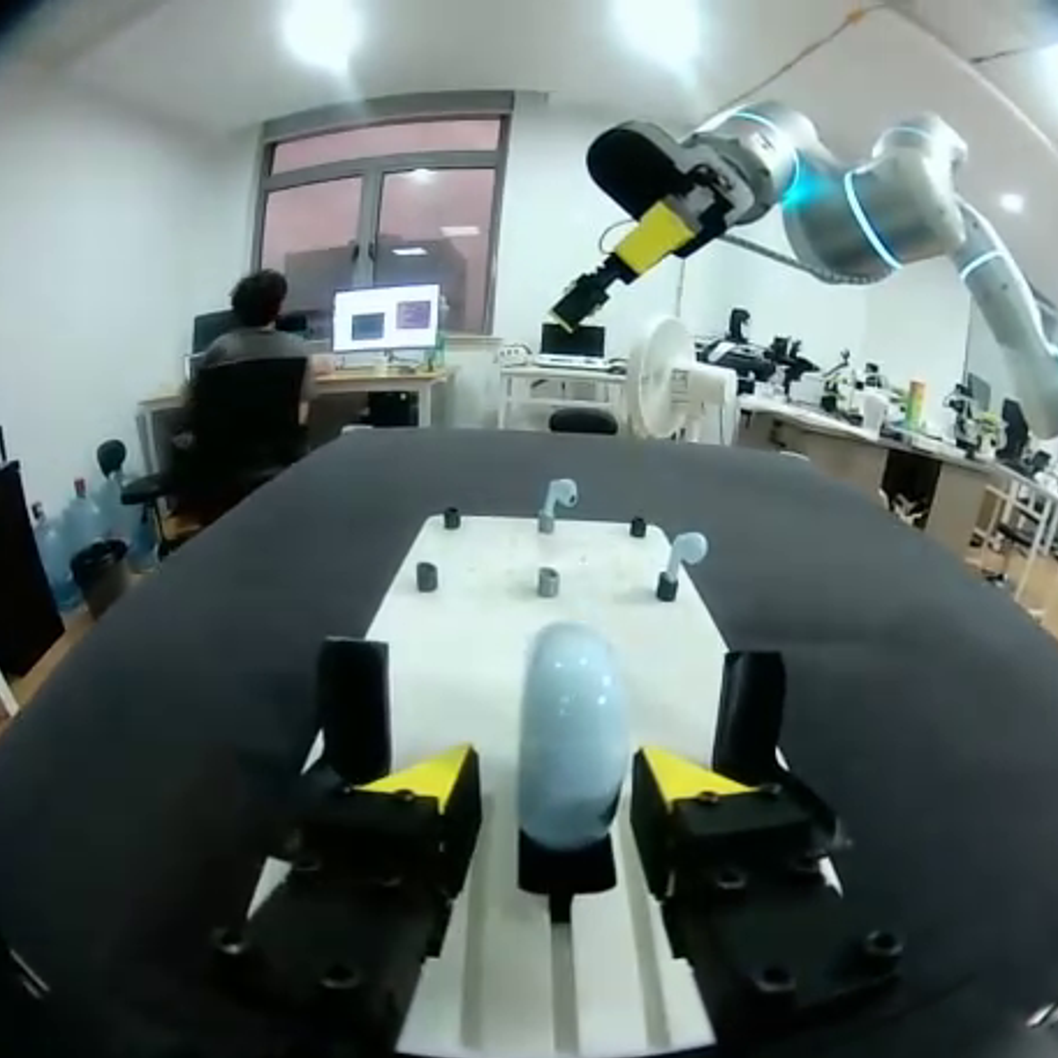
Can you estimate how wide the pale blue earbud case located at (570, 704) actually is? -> About 2.3 centimeters.
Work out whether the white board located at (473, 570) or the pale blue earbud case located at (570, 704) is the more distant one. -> The white board.
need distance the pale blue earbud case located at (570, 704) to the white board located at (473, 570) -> About 17.4 centimeters.
